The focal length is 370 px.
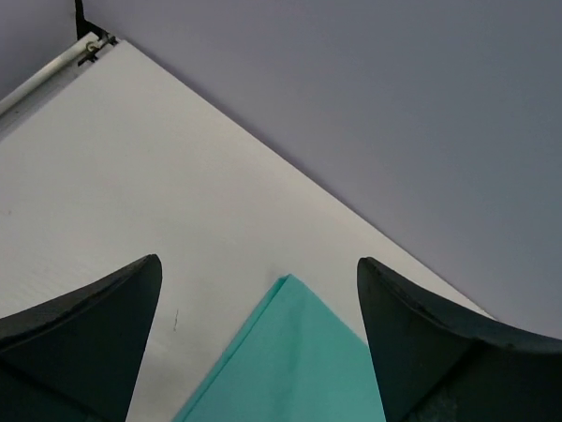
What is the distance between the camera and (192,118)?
0.361 metres

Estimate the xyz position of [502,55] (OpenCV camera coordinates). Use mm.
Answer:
(120, -84, 202)

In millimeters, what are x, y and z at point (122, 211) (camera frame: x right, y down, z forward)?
(-133, 0, 305)

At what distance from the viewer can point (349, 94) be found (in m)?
0.271

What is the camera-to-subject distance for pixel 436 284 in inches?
15.95

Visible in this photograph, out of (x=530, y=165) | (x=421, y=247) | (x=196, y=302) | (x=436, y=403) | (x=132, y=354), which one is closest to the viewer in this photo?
(x=436, y=403)

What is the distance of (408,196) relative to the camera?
0.328 m

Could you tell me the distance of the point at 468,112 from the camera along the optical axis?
237 millimetres

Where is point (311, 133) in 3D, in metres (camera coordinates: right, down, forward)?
(0.027, -0.068, 0.326)

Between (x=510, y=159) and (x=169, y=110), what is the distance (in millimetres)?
289

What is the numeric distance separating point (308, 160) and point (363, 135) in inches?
2.91

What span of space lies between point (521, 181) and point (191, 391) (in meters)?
0.287

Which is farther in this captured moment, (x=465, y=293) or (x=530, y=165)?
(x=465, y=293)

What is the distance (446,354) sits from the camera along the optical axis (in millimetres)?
73

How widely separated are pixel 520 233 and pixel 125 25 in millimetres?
385

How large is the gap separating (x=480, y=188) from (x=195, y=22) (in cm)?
25.4

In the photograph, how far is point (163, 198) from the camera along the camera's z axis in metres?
0.323

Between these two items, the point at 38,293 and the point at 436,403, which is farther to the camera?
the point at 38,293

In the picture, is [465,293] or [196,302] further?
[465,293]

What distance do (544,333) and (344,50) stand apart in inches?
14.35

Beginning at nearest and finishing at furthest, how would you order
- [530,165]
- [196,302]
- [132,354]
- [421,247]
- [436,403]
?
[436,403] < [132,354] < [530,165] < [196,302] < [421,247]

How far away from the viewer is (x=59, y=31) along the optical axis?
34.4 cm

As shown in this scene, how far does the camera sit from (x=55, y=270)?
0.271 m
